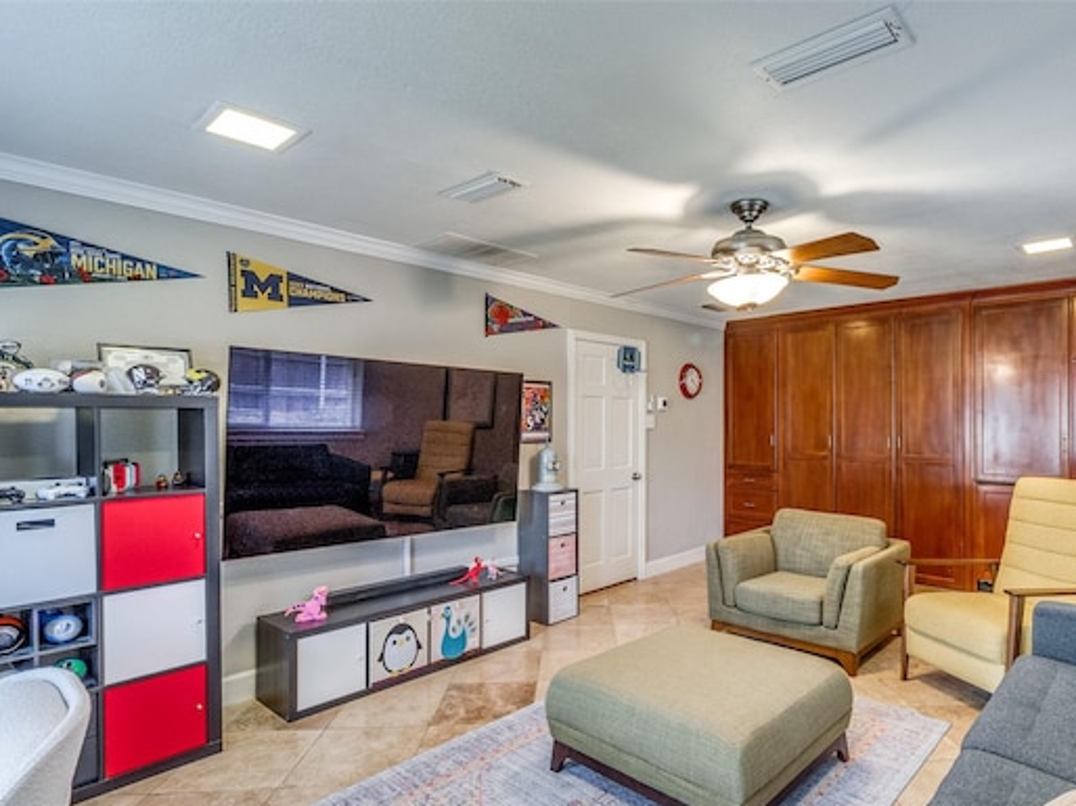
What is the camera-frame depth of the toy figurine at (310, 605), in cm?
317.0
